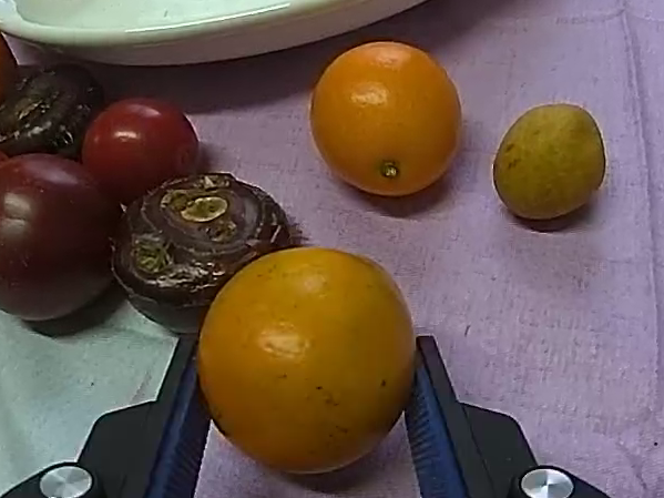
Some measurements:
If the camera image were flipped horizontally, on which side of the small yellow fruit at (548, 171) would the orange at (307, 341) appear, left or right?
=> right
If a robot used the orange at (307, 341)'s position as its estimate of where the small yellow fruit at (548, 171) is, which way would that estimate be off in the image, left or right?
=> left
If depth is the z coordinate along the optical axis, pointing away from the lens, is the depth of the small yellow fruit at (548, 171) lower than that of the orange at (307, 341)?
=> no
Suppose a depth sensor read the small yellow fruit at (548, 171) as exactly as far away as the orange at (307, 341), and the reading for the orange at (307, 341) was accurate. Was the reading for the small yellow fruit at (548, 171) too low or too high?
=> too low
